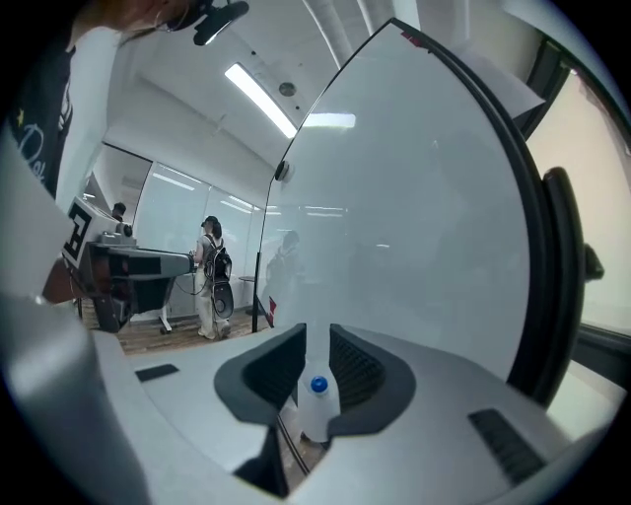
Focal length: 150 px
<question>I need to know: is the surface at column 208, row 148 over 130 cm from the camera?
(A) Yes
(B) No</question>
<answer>A</answer>
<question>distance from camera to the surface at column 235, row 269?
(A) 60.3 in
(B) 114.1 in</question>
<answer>B</answer>
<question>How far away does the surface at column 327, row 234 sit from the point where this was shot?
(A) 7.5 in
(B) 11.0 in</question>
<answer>B</answer>
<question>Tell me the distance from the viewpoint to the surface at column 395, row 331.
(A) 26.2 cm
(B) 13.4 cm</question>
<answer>B</answer>
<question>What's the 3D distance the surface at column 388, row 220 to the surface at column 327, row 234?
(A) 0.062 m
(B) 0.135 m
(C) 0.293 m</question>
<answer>B</answer>
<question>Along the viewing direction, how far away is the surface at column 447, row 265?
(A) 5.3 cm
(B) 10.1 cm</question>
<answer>B</answer>
